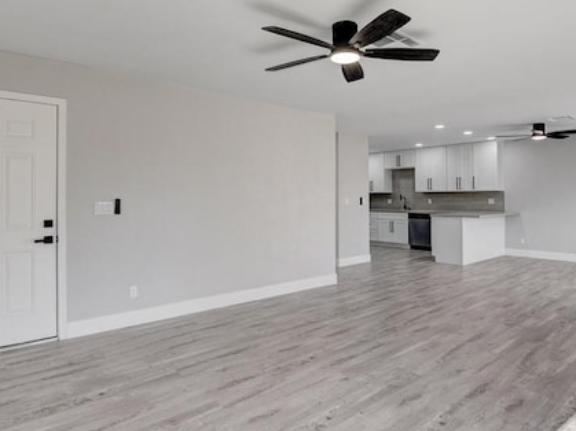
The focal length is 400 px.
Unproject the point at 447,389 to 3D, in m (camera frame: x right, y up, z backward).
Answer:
(1.10, -1.19, -2.72)

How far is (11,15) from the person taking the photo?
9.44 ft

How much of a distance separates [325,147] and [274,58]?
2540 millimetres

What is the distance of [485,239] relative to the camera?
8.11 meters

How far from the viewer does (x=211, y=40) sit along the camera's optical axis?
3.24 metres

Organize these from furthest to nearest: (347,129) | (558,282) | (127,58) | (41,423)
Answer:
(347,129) → (558,282) → (127,58) → (41,423)

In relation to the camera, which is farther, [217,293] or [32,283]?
[217,293]

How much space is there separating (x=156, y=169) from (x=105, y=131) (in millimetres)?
616

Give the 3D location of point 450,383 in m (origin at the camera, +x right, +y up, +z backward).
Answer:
(1.15, -1.19, -2.80)

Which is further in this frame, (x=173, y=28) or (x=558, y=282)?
(x=558, y=282)

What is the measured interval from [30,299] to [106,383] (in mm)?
1345

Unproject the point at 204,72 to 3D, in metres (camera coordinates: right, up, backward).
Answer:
(-0.84, 1.46, -4.06)

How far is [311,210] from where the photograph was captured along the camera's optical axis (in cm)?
588

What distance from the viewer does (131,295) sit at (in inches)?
168

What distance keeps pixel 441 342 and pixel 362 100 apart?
311cm

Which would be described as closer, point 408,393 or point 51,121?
point 408,393

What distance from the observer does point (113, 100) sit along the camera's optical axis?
4111 mm

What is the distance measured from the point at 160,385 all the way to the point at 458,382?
2.12 m

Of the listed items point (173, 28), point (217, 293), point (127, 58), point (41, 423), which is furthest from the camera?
point (217, 293)

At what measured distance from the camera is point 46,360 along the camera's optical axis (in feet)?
11.2

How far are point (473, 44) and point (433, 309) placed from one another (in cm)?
291

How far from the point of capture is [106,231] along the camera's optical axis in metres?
4.11

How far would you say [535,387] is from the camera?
8.87 feet
